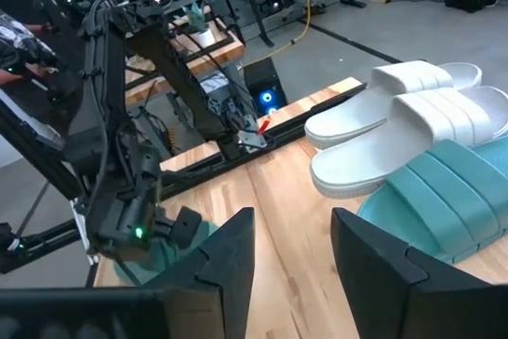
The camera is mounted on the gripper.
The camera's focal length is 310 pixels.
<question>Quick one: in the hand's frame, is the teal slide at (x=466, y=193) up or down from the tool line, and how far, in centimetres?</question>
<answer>5.4 down</answer>
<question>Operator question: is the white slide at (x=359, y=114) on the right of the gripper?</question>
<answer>yes</answer>
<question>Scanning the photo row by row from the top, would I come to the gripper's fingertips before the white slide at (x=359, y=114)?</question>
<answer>no</answer>
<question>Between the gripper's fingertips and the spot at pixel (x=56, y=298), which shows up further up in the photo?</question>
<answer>the gripper's fingertips</answer>
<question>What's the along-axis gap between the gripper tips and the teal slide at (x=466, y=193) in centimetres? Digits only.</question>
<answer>13.3</answer>
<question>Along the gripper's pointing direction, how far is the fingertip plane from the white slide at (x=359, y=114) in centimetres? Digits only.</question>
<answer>34.7</answer>
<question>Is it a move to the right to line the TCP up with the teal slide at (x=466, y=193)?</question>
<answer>yes</answer>
